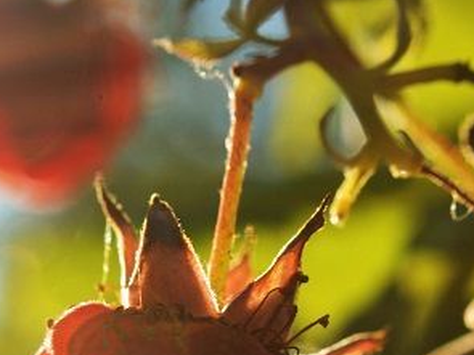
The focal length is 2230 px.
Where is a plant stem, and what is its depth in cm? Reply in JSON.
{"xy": [232, 179], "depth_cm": 12.0}
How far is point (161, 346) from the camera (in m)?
0.12
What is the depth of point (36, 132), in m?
0.19
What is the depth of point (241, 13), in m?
0.12
